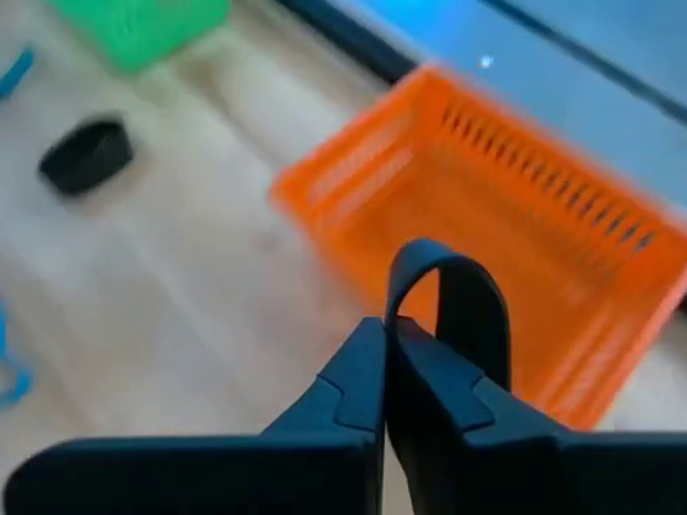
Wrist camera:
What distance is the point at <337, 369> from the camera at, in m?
About 0.075 meters from the camera.

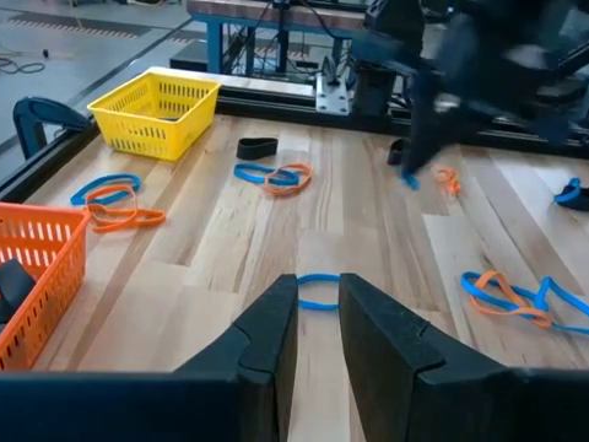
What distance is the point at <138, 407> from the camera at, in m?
About 0.035 meters from the camera.

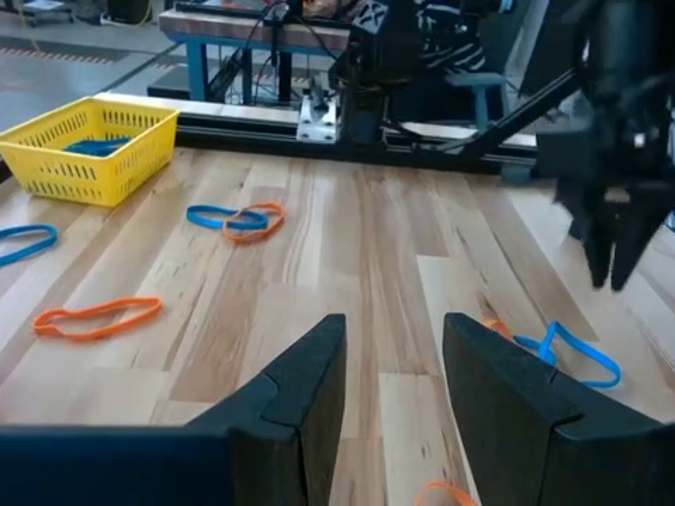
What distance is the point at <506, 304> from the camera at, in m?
About 0.369 meters from the camera.

